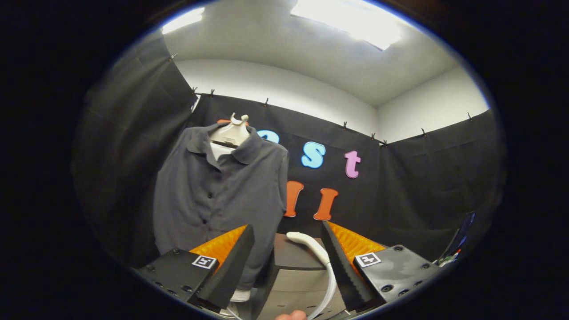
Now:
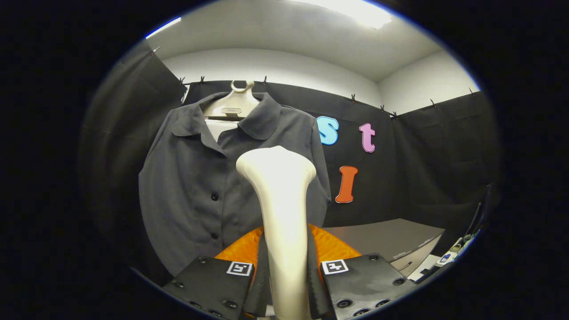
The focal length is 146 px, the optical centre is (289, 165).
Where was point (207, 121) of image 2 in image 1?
[211, 144]
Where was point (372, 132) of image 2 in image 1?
[358, 159]
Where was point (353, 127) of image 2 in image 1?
[339, 154]
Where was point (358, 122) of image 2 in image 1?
[344, 149]
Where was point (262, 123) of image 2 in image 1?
[247, 152]
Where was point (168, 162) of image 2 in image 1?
[182, 168]
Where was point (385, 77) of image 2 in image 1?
[384, 102]
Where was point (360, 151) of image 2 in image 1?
[343, 176]
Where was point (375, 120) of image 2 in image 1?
[363, 148]
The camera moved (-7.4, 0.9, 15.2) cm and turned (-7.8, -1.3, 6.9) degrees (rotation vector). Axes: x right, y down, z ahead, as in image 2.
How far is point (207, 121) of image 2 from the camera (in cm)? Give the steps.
Match in image 1: (211, 144)
Lens distortion: too large to triangulate
Estimated depth ~ 28.7 cm
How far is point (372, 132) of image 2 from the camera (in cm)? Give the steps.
Match in image 1: (358, 159)
Lens distortion: too large to triangulate
Estimated depth ~ 115.7 cm
